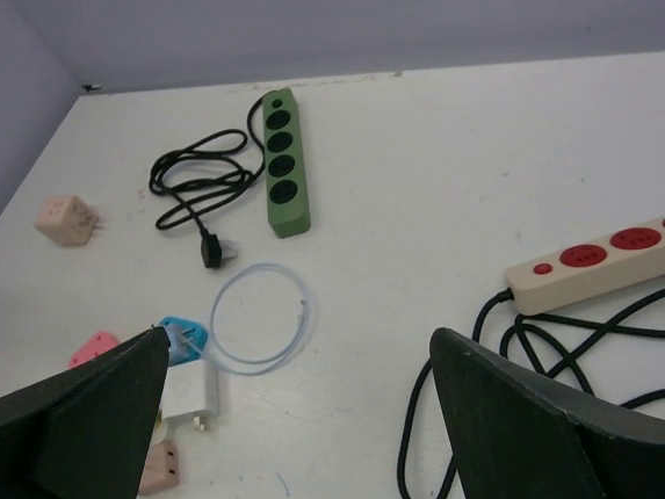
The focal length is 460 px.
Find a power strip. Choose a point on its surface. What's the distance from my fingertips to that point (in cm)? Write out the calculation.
Where the fingertips would meet: pixel (298, 339), depth ≈ 14.9 cm
Power strip: pixel (580, 272), depth ≈ 38.6 cm
Forward = object depth − fingertip depth = 38.6 − 14.9 = 23.7 cm
Right of the fingertips ≈ 23.8 cm
Down from the fingertips ≈ -2.9 cm
Distance = √(forward² + right² + down²) = √(23.7² + 23.8² + (-2.9)²) = 33.7 cm
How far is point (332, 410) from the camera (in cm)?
44.4
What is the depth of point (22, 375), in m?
0.597
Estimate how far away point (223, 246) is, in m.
0.590
